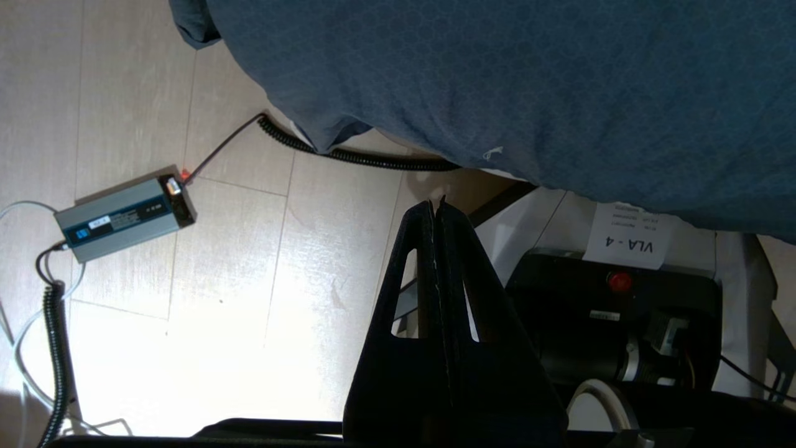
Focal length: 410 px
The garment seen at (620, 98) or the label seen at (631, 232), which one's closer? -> garment
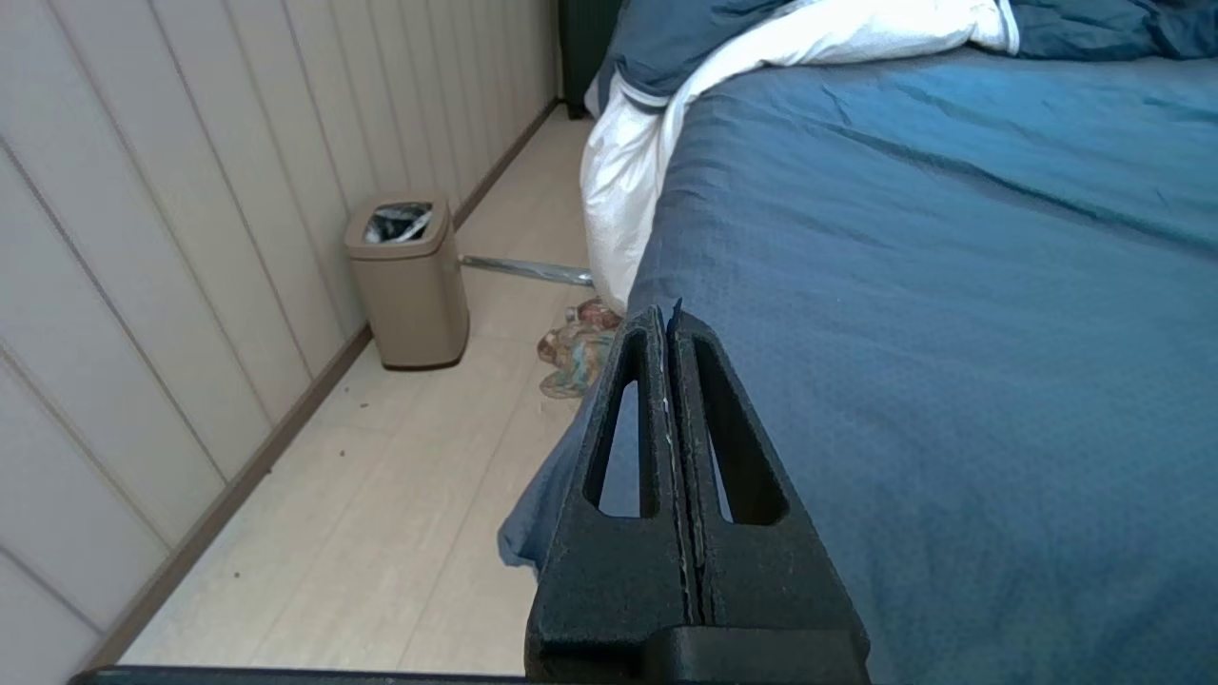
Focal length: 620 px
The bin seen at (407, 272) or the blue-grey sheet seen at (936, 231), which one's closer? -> blue-grey sheet
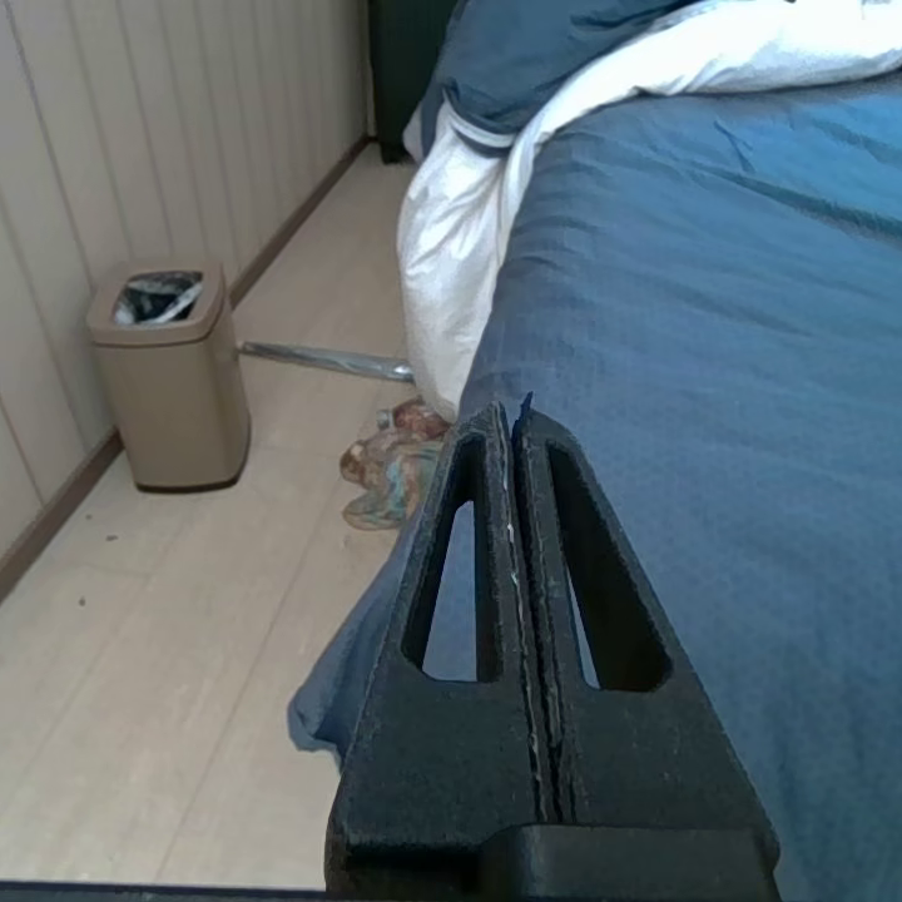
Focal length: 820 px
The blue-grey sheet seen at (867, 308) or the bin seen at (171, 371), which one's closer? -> blue-grey sheet
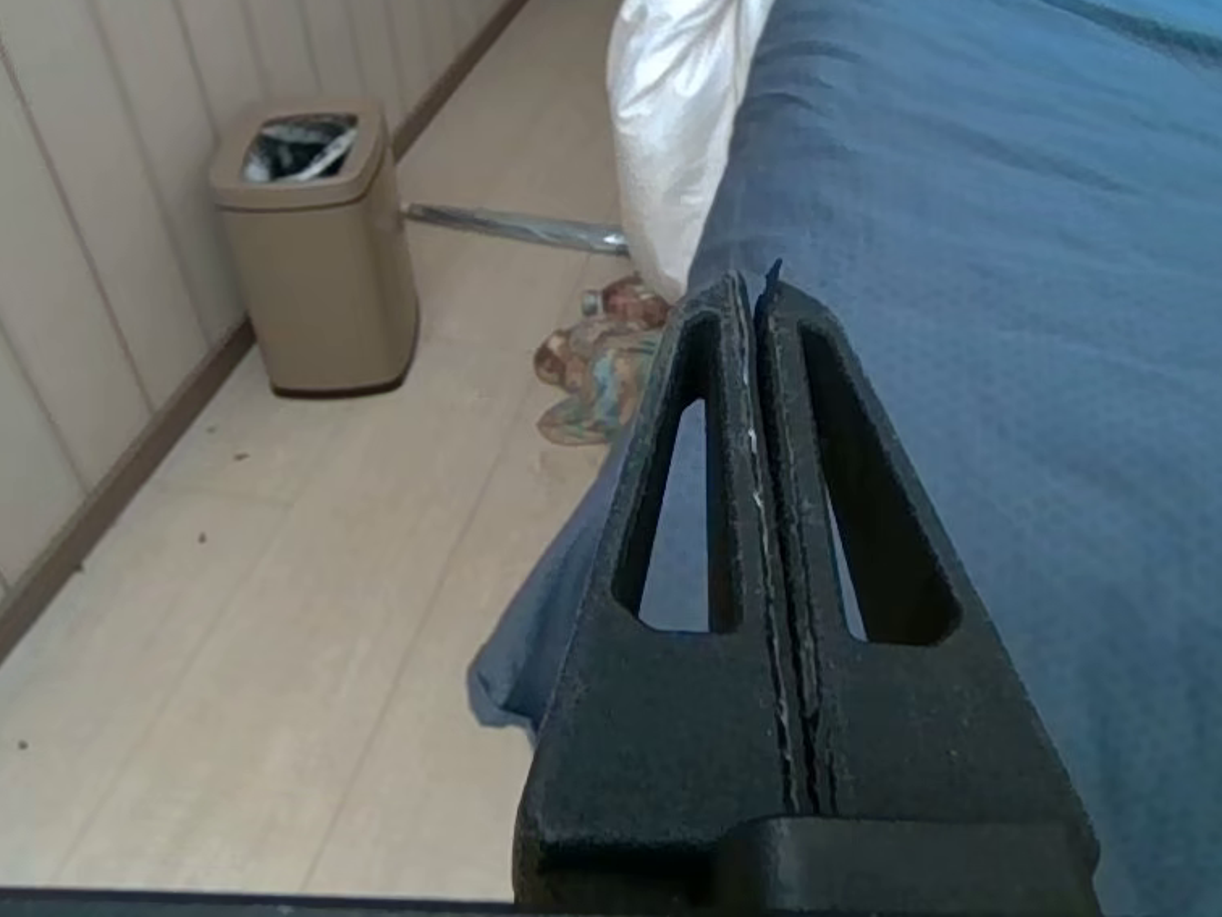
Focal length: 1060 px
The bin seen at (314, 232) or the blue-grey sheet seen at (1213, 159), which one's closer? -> blue-grey sheet
